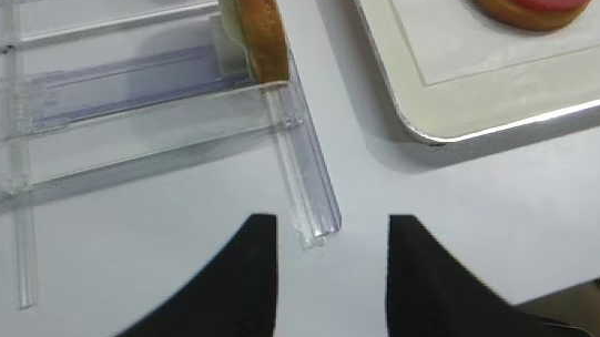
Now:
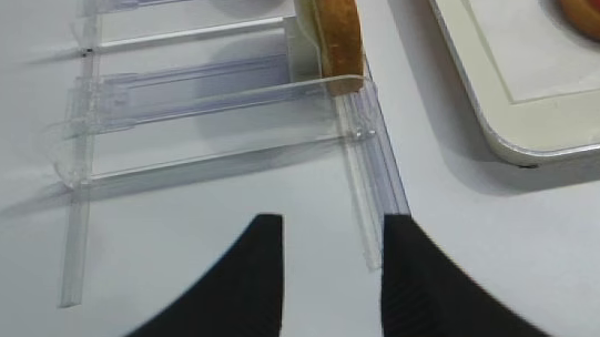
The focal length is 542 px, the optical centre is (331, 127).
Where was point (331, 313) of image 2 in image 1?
hidden
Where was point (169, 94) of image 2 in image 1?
[99, 91]
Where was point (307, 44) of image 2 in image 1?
[235, 45]
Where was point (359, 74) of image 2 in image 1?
[286, 79]
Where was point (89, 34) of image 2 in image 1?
[6, 29]
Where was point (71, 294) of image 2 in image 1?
[28, 296]
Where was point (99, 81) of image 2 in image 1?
[25, 81]
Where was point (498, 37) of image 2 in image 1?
[413, 19]
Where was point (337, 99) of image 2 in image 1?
[267, 92]
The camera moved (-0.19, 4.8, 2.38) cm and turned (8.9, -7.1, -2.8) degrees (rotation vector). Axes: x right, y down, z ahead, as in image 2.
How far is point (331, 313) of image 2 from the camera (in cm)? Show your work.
In image 1: hidden, so can't triangulate
Depth ≈ 27.0 cm
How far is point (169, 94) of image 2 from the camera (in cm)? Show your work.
In image 1: (99, 91)
Lens distortion: small
Corrected for the turn = (99, 91) rotated by (-8.9, 7.1, 2.8) degrees = (175, 166)
Disparity in y = 166 − 94 = 72 px
Pixels from centre = 166 − 127 = 39 px
Depth = (focal length × move down − pixels from centre × move ahead) ÷ disparity = (542 × 4.8 − 39 × 2.38) ÷ 72 = (2601.6 − 92.82) ÷ 72 = 2508.78 ÷ 72 = 34.8 cm
